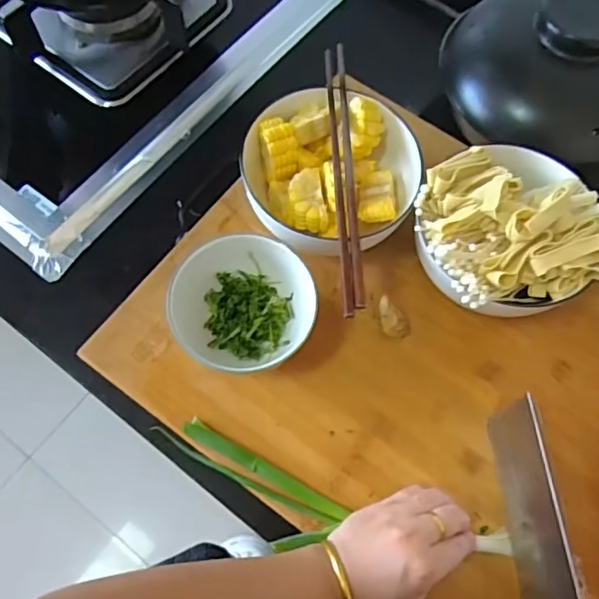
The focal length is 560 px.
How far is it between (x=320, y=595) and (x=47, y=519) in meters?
1.040

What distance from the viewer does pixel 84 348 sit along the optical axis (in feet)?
1.544

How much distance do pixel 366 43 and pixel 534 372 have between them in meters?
0.424

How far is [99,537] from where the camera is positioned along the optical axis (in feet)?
4.125

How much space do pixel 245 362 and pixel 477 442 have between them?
19.8 centimetres

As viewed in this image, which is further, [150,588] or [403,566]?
[403,566]

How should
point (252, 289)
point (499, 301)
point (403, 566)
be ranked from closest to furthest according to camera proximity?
point (403, 566) < point (499, 301) < point (252, 289)

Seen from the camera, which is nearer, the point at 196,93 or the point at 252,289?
the point at 252,289

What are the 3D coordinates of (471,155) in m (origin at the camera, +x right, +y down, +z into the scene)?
(0.142, -0.119, 0.459)

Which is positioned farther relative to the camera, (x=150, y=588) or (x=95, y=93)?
(x=95, y=93)

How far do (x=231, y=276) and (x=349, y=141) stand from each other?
0.149 m

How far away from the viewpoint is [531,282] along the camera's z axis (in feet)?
1.398

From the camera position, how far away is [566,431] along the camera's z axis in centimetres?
45.5

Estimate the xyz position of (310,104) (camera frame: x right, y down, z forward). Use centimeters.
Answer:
(0.9, -17.0, 48.6)

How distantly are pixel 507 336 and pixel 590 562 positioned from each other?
7.20 inches

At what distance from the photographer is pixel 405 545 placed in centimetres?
35.9

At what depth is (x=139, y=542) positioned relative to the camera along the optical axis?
4.356 ft

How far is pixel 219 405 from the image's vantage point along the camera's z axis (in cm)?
46.0

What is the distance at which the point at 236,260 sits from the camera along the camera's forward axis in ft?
1.566

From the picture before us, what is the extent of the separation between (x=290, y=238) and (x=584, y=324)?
0.270 meters

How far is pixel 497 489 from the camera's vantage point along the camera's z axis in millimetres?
435

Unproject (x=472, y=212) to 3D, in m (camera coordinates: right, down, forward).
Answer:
(0.132, -0.066, 0.424)

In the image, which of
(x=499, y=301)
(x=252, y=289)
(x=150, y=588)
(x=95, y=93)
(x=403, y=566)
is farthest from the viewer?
(x=95, y=93)
